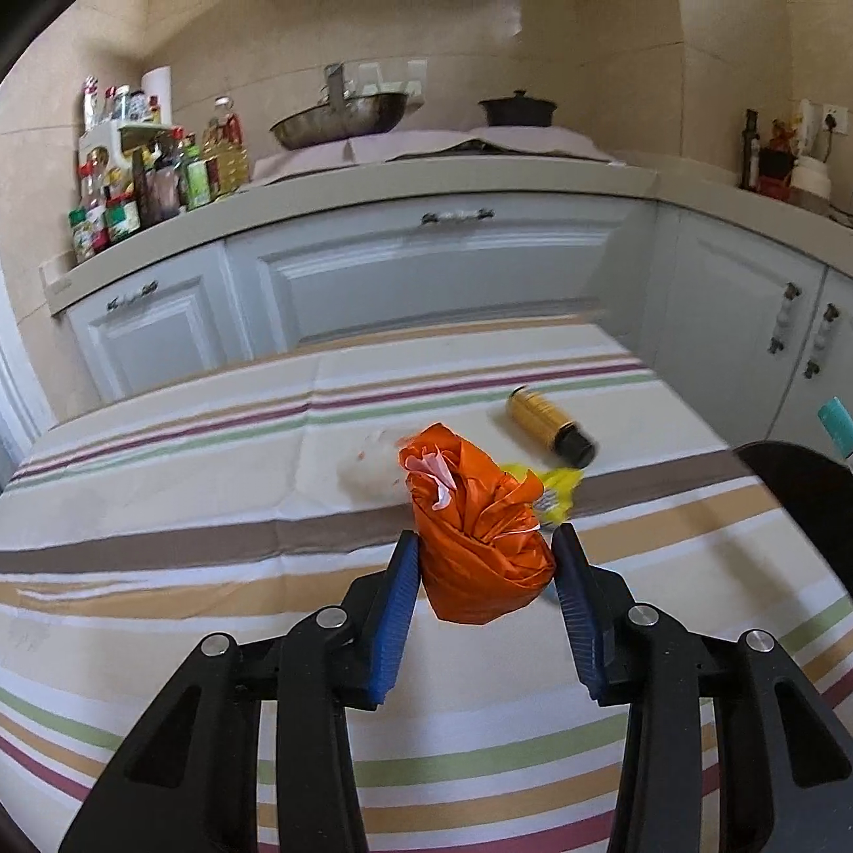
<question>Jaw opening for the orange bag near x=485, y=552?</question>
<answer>3.3 cm</answer>
